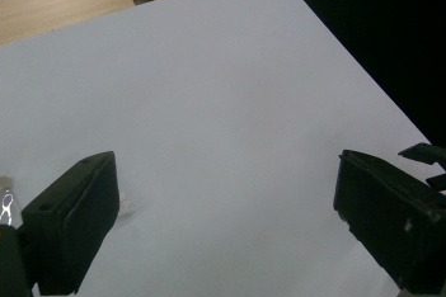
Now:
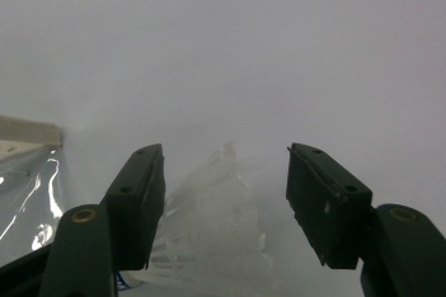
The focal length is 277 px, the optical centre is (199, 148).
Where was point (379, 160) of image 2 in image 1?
[182, 155]
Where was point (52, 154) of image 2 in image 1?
[7, 192]
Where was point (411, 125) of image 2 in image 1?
[195, 135]
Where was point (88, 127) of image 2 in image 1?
[24, 173]
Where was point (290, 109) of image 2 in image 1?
[134, 140]
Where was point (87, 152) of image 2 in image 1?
[27, 186]
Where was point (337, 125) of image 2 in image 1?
[159, 142]
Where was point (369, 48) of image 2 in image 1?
[170, 100]
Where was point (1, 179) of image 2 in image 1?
out of view
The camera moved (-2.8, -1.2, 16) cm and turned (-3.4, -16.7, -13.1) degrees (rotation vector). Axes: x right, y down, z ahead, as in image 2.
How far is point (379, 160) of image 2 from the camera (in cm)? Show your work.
In image 1: (182, 155)
Lens distortion: small
With the camera's turn undone = (182, 155) rotated by (3.4, 16.7, 13.1) degrees = (264, 144)
Disparity in x = 264 - 379 = -115 px
Pixels from centre = 264 - 199 = 65 px
Depth = (focal length * move right - pixels from centre * move ahead) / disparity = (277 * (-2.8) - 65 * 16) / (-115) = (-775.6 - 1040) / (-115) = -1815.6 / (-115) = 15.8 cm
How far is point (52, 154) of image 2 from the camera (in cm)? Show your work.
In image 1: (7, 192)
Lens distortion: small
With the camera's turn undone = (7, 192) rotated by (3.4, 16.7, 13.1) degrees = (106, 141)
Disparity in x = 106 - 52 = 54 px
Pixels from centre = 106 - 199 = -93 px
Depth = (focal length * move right - pixels from centre * move ahead) / disparity = (277 * (-2.8) - (-93) * 16) / 54 = (-775.6 - (-1488)) / 54 = 712.4 / 54 = 13.2 cm
